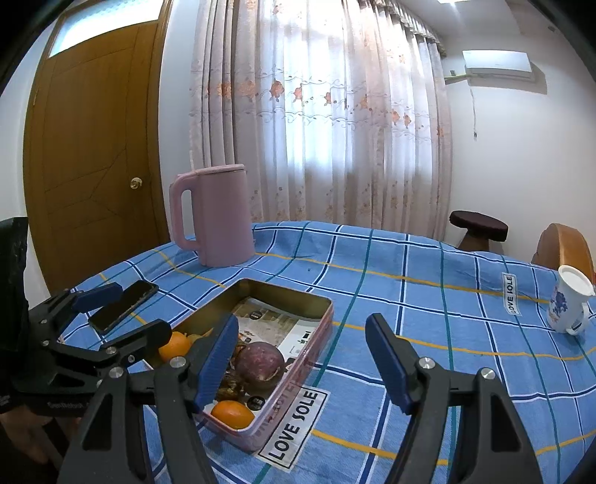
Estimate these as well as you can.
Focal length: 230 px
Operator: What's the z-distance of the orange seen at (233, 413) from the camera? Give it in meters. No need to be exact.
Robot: 0.15 meters.
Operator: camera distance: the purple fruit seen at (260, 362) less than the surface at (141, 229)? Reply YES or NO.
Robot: YES.
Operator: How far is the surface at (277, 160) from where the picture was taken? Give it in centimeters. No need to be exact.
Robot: 110 centimeters.
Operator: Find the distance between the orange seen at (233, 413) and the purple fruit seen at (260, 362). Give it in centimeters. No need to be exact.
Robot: 6 centimeters.
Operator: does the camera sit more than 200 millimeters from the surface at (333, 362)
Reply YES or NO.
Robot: YES.
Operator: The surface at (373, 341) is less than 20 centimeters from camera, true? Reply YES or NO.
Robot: YES.
